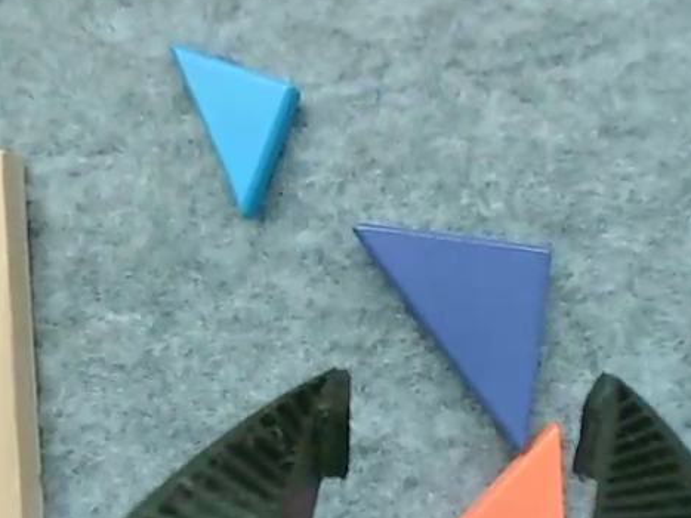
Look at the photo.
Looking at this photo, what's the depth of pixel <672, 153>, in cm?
15.6
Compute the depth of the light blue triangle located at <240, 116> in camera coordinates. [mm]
166
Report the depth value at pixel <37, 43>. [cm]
18.7
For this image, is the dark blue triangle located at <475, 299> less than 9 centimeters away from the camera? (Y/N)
N
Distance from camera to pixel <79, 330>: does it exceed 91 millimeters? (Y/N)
Y
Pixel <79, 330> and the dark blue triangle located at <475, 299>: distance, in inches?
4.0
